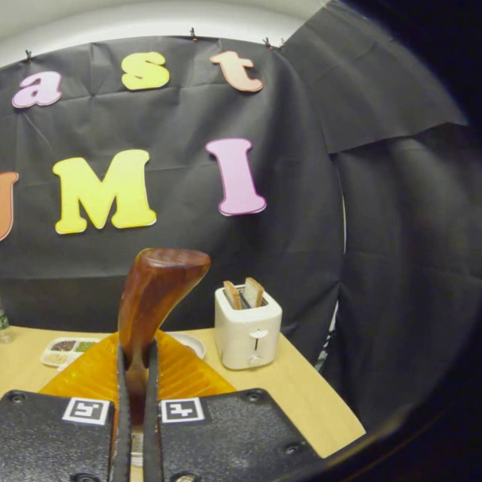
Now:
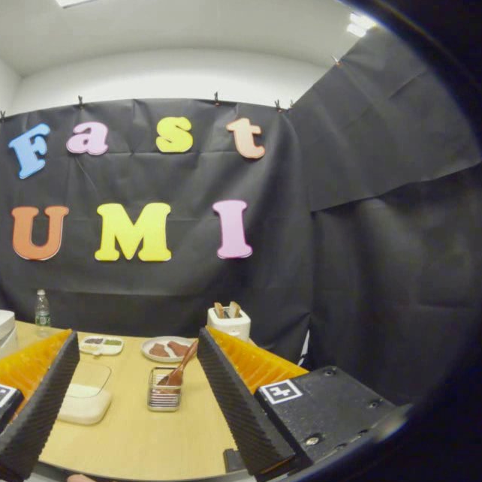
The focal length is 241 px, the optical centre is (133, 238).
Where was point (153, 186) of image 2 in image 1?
[123, 131]
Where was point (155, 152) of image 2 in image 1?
[121, 91]
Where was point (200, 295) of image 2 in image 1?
[202, 268]
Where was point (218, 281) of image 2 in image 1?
[222, 248]
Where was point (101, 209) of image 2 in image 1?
[58, 168]
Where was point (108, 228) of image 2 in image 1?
[69, 190]
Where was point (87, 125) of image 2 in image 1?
[36, 76]
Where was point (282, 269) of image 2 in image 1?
[304, 227]
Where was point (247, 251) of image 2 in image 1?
[259, 205]
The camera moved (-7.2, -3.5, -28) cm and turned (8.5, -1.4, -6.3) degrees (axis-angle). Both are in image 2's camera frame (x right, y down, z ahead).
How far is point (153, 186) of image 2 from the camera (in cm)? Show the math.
Same point in image 1: (123, 131)
Lens distortion: too large to triangulate
Estimated depth ≈ 111.7 cm
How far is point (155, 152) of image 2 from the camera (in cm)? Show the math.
Same point in image 1: (121, 91)
Lens distortion: too large to triangulate
Estimated depth ≈ 113.4 cm
